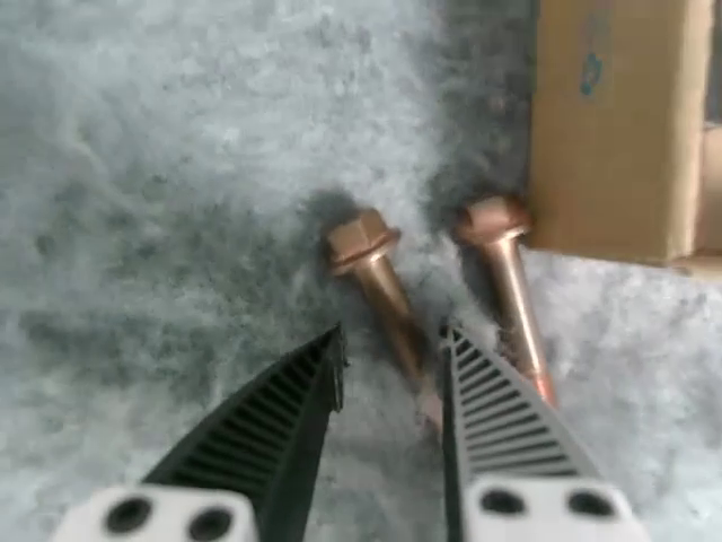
does the surface at (x=568, y=347) sit closer to the lens than the surface at (x=120, y=145) does
Reply YES or NO.
NO
does the bolt at (x=378, y=282) sit closer to the lens than the surface at (x=657, y=115) does
Reply YES or NO.
NO
does the surface at (x=613, y=460) sit closer to the lens than the surface at (x=208, y=157) does
Reply YES or NO.
NO
does the surface at (x=282, y=130) sit closer to the lens than the cardboard box at (x=609, y=124) does
Reply YES or NO.
NO
Tell me the distance from the viewpoint to the surface at (x=709, y=167). I need it in millimeters.
approximately 151 mm
Length of the straight line joining the bolt at (x=378, y=282) and the surface at (x=657, y=115)? I need it in millimeters.
approximately 66 mm
What is the Euclidean distance between the surface at (x=208, y=157) and the cardboard box at (x=609, y=124)? I need it in millimeters.
approximately 91 mm
